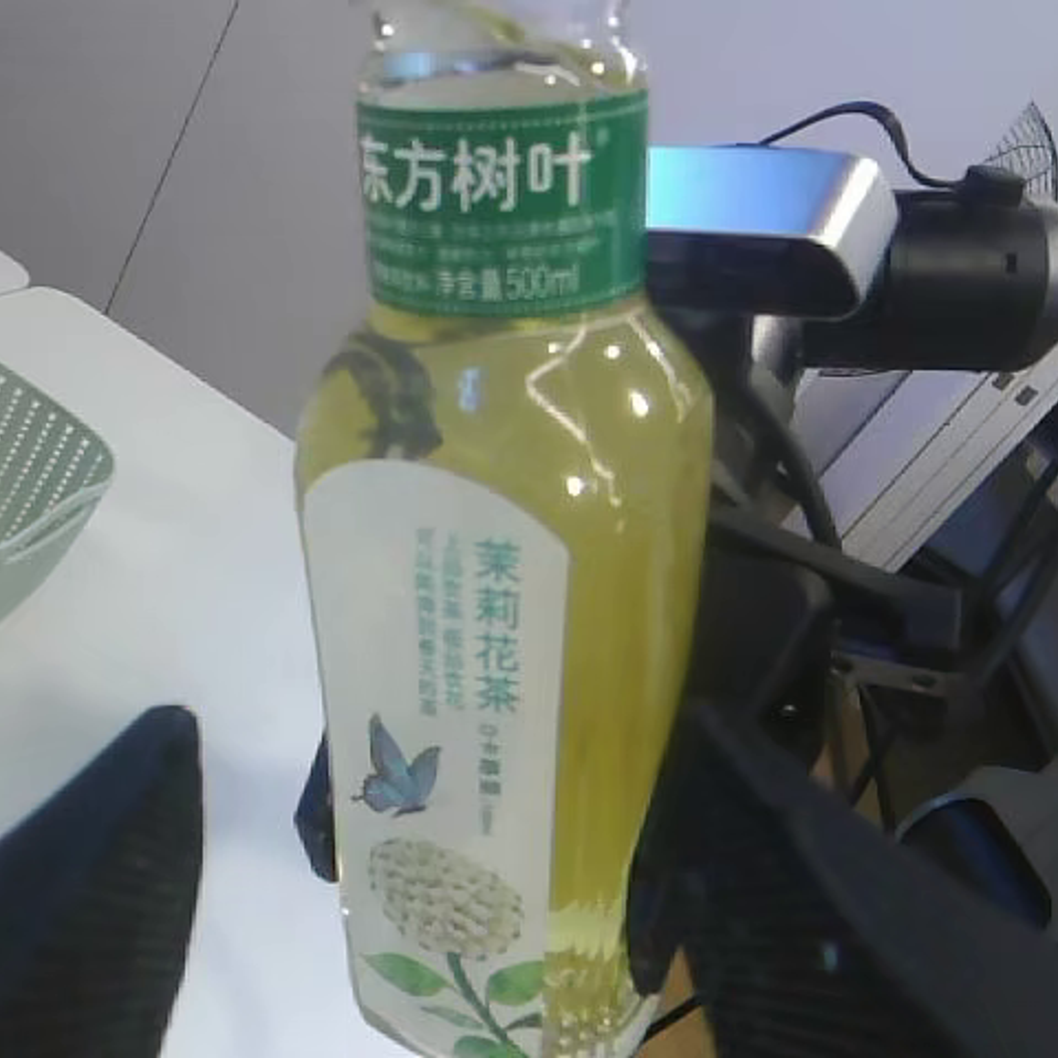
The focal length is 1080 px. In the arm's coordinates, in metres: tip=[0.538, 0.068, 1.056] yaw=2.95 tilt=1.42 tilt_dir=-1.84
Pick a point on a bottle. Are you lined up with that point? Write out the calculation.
Bottle: pixel (486, 662)
Where the gripper would land if lowered vertically: below the image
Gap right in the image ≈ 0.019 m
Gap up in the image ≈ 0.050 m
Image right, in the arm's axes = (cos(yaw), sin(yaw)) = (cos(2.95), sin(2.95)) = (-0.982, 0.190)
Image up, in the arm's axes = (-sin(yaw), cos(yaw)) = (-0.190, -0.982)
Move = gap right × image right + gap up × image up = 0.019 × (-0.982, 0.190) + 0.050 × (-0.190, -0.982) = (-0.028, -0.045) m
New position = tip + move = (0.538, 0.068) + (-0.028, -0.045) = (0.510, 0.023) m
Length of the move = √((-0.028)² + (-0.045)²) = 0.053 m
Lined up (within 0.02 m)? 0.053 ≥ 0.02, so no
